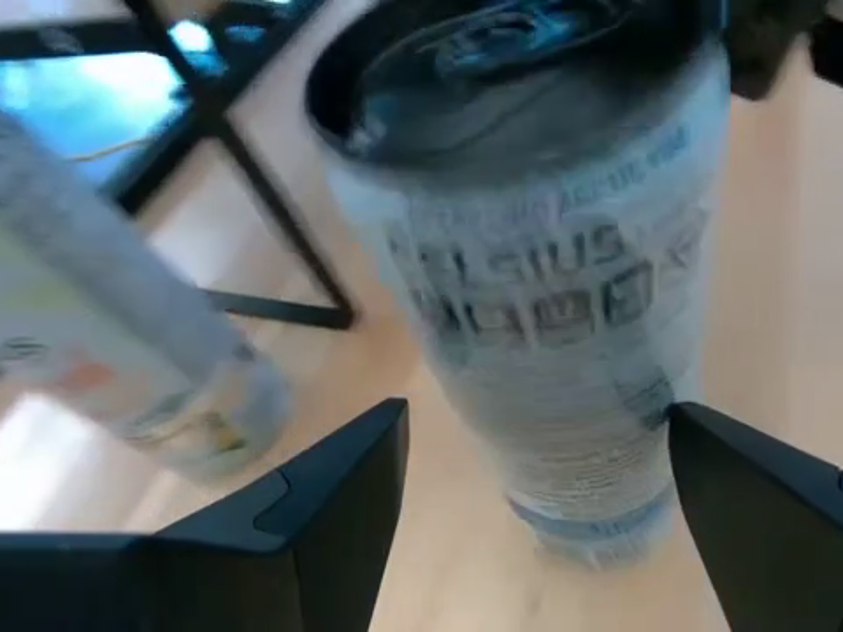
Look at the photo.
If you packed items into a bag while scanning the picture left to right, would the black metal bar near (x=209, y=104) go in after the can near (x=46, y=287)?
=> Yes
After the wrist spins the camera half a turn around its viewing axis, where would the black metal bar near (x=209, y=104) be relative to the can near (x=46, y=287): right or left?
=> Left
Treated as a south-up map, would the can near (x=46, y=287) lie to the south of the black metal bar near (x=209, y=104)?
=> No
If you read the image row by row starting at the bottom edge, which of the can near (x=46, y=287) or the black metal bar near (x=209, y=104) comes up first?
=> The can
